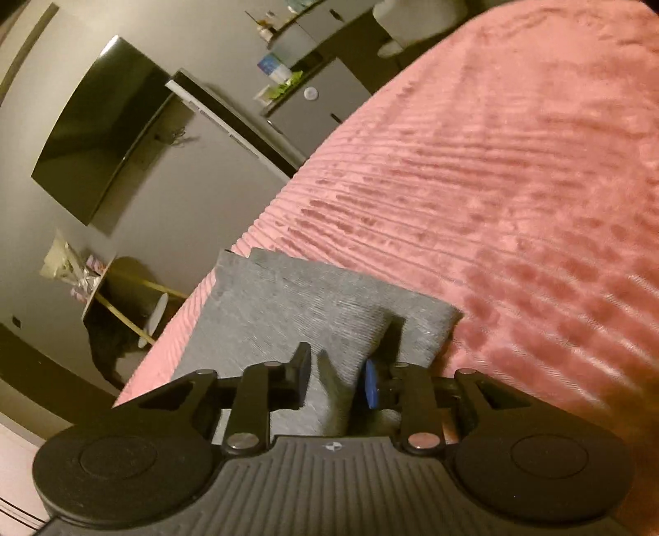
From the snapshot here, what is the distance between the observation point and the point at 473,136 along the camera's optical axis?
20.6 centimetres

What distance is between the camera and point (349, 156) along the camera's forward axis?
33.2cm

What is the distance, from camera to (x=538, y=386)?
0.098m

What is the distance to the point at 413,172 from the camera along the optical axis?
237 mm

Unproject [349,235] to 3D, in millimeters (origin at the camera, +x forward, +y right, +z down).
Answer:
(254, 13, -39)

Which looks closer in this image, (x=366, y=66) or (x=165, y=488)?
(x=165, y=488)

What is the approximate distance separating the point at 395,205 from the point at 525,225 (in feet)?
0.366

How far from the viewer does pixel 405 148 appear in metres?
0.262

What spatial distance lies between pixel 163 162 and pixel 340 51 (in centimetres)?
113.4

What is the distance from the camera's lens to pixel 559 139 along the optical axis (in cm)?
14.2

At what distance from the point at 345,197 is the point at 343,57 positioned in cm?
119.2

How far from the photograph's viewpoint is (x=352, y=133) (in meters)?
0.365

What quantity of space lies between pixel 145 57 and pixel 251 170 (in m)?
0.953

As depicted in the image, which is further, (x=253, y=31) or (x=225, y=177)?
(x=225, y=177)

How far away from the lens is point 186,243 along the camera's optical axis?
5.711ft

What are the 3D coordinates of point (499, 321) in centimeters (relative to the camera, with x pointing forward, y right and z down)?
(12.5, 7.6, 1.8)

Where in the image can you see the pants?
(288, 301)

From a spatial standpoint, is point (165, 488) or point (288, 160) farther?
point (288, 160)
